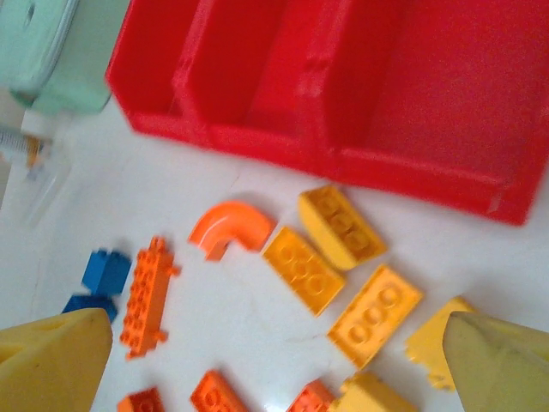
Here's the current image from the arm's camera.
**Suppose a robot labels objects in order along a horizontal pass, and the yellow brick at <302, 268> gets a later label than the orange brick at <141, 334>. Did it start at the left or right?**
left

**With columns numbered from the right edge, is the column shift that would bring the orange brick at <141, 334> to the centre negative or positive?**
negative

